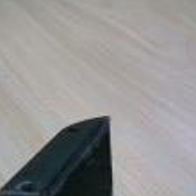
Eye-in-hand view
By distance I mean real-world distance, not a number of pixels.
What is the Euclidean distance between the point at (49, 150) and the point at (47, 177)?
1.2 cm.
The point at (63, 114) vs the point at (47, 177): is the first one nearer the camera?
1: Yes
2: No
2
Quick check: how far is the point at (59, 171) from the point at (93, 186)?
1.4 cm.
